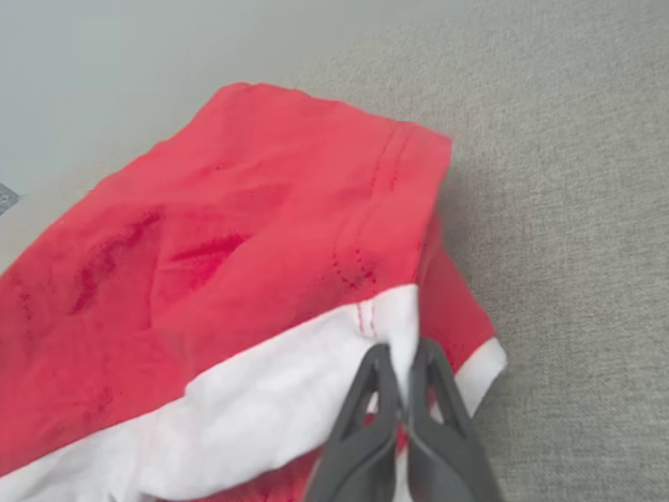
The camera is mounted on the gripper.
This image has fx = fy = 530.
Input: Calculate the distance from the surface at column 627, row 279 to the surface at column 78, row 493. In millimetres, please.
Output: Around 188 mm
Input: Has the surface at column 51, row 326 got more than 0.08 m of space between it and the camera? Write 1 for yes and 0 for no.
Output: 1
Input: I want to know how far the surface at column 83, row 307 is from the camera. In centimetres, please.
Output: Around 17.9 cm
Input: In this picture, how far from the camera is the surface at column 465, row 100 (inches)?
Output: Around 9.4 in
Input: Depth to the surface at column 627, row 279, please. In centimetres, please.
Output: Around 14.2 cm
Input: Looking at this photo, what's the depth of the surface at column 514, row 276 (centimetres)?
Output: Around 16.5 cm
